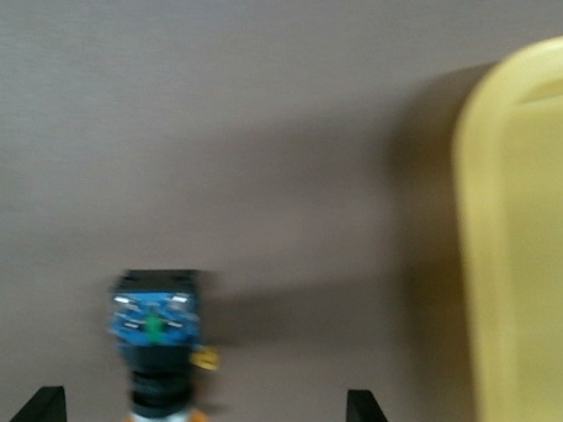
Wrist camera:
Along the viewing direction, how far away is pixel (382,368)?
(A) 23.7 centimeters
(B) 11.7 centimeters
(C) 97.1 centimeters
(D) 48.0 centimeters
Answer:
(A)
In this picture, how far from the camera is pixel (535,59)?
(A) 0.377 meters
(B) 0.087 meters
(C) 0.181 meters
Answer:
(C)
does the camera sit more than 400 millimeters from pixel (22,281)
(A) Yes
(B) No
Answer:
(B)
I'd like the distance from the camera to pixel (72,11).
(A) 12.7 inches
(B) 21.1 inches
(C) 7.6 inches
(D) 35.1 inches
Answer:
(C)
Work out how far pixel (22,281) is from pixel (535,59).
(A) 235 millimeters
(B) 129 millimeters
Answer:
(A)
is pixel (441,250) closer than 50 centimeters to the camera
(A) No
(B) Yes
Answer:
(B)
